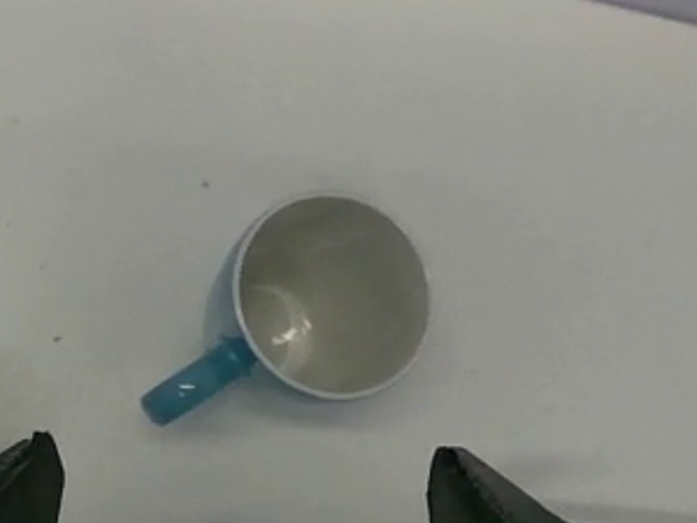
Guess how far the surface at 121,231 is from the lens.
about 42.5 cm
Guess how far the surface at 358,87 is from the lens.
about 49.4 cm
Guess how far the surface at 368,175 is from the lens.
about 48.4 cm
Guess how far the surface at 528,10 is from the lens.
about 55.0 cm
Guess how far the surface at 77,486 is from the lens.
about 39.0 cm
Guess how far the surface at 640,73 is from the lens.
about 57.3 cm
